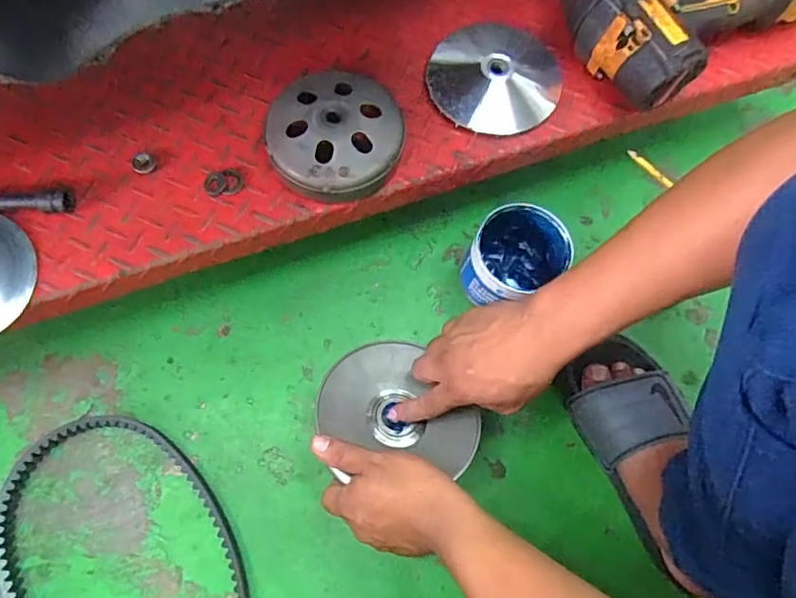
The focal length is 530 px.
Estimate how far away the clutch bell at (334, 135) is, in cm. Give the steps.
Edges: (264, 135), (405, 135)
Actual size ≈ 13.7 cm
Size in pixels = 405 − 264 = 141 px
Depth = focal length × actual size / size in pixels = 530 × 13.7 / 141 = 51.5 cm
